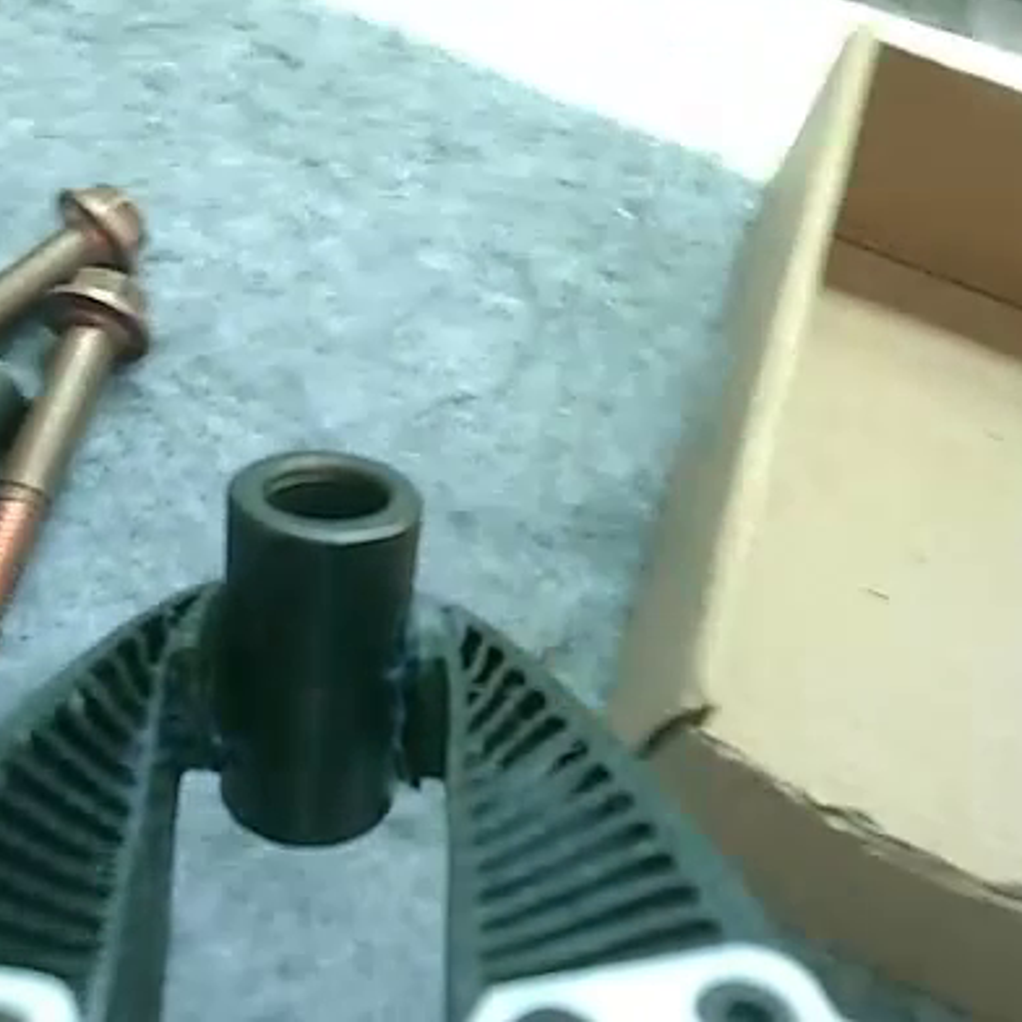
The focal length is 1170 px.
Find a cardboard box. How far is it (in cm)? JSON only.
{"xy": [739, 452], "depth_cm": 16.6}
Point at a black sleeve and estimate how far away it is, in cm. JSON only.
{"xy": [321, 629], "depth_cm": 10.7}
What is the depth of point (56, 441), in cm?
19.9
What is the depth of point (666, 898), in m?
0.08
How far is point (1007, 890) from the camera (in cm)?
13.7
